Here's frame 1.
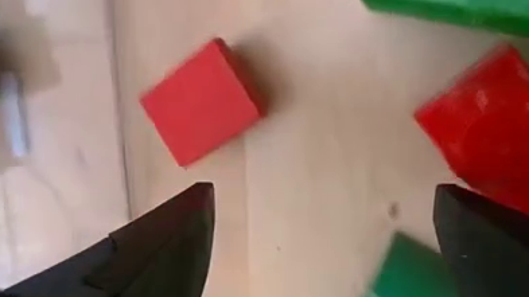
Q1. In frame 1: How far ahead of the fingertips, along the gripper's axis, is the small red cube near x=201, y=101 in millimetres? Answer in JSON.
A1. {"result_mm": 42}

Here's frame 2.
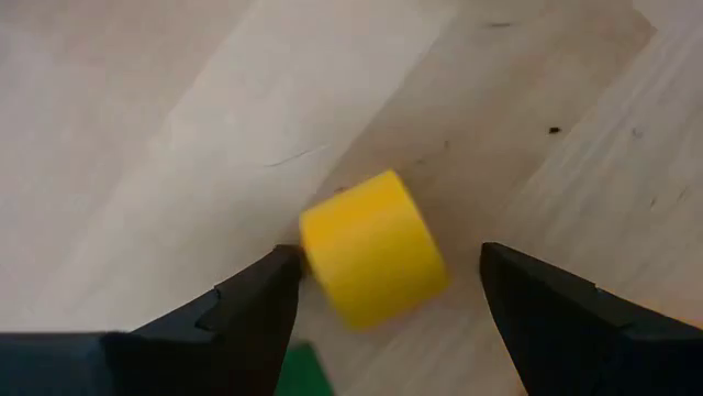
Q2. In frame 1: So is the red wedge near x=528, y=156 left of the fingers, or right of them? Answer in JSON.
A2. {"result": "right"}

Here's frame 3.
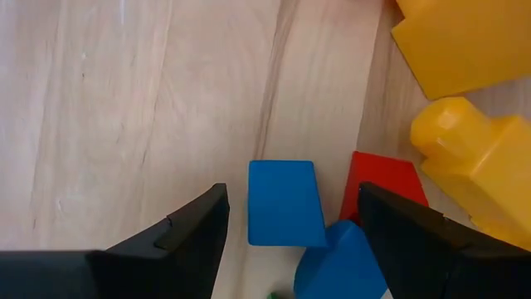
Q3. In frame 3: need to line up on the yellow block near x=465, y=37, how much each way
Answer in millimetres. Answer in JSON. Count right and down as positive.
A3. {"right_mm": 61, "down_mm": -61}

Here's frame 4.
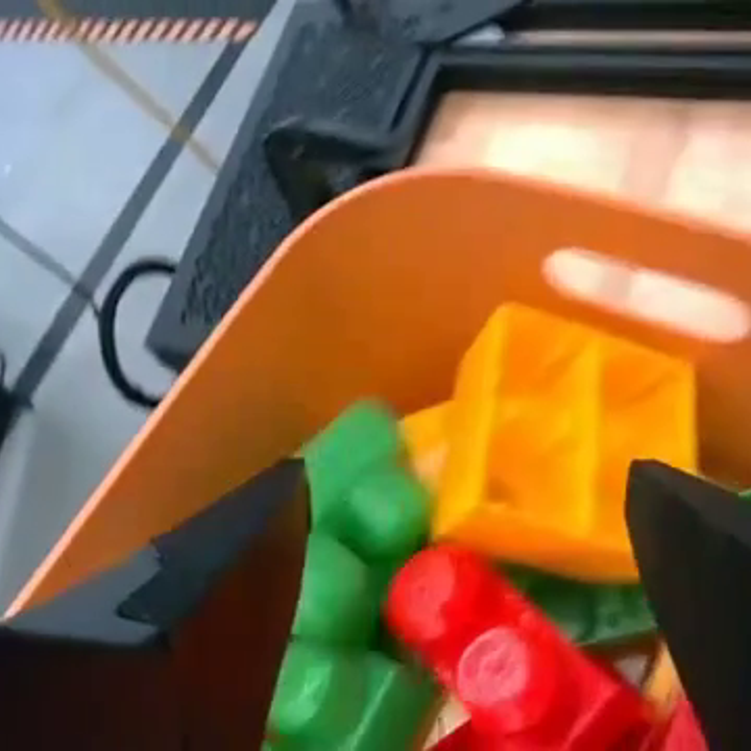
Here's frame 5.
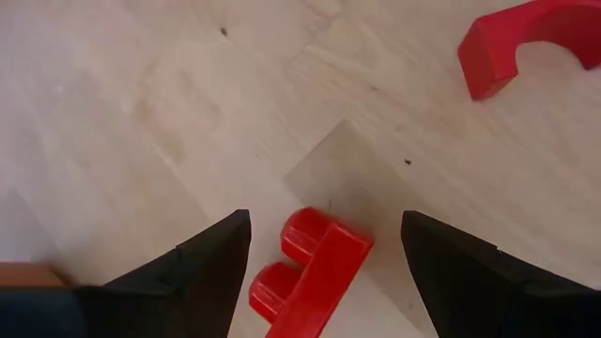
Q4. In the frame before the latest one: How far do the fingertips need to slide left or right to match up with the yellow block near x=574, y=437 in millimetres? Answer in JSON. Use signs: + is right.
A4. {"right_mm": 36}

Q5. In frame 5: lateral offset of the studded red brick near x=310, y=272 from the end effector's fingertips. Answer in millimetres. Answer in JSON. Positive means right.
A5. {"right_mm": -7}

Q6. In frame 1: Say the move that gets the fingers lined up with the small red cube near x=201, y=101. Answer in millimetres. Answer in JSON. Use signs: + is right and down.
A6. {"right_mm": -39, "down_mm": -16}

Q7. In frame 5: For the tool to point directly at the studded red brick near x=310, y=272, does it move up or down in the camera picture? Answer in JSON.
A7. {"result": "down"}

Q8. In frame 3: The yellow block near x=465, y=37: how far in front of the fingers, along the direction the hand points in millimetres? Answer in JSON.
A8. {"result_mm": 8}

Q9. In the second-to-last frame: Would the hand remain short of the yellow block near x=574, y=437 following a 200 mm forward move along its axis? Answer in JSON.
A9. {"result": false}

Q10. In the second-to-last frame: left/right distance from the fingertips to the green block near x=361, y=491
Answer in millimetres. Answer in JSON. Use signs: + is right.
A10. {"right_mm": -24}

